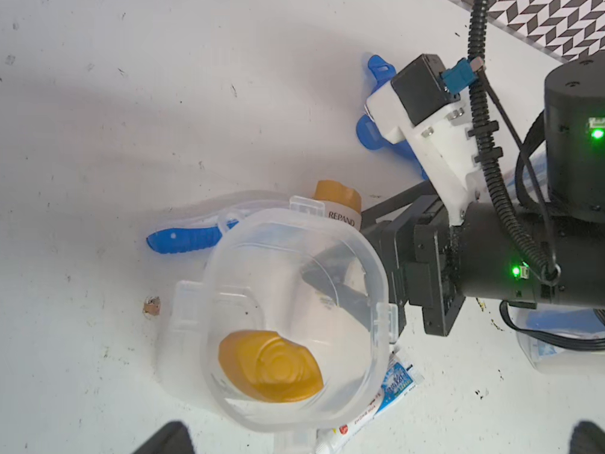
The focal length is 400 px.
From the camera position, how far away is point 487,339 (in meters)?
0.383

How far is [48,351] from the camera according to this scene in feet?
0.803

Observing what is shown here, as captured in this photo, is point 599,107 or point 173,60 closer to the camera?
point 599,107

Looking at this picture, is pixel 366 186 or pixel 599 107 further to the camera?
pixel 366 186

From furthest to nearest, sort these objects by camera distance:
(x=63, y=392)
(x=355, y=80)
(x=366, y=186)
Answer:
(x=355, y=80) → (x=366, y=186) → (x=63, y=392)

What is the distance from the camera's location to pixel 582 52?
628 mm

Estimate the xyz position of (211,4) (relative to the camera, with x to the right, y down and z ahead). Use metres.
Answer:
(-0.074, -0.178, 0.351)

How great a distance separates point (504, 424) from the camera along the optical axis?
1.194 ft

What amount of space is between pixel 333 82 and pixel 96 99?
20.1 centimetres

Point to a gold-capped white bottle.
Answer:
(270, 373)

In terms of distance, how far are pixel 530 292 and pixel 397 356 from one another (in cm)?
15.8

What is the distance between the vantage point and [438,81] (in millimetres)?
205

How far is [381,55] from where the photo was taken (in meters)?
0.431

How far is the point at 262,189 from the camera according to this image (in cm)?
32.4

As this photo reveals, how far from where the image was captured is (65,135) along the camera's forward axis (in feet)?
0.907

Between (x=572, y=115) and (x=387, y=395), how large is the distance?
0.238m

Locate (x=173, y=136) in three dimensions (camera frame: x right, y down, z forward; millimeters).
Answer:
(-89, -61, 305)

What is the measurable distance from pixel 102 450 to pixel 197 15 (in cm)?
29.4
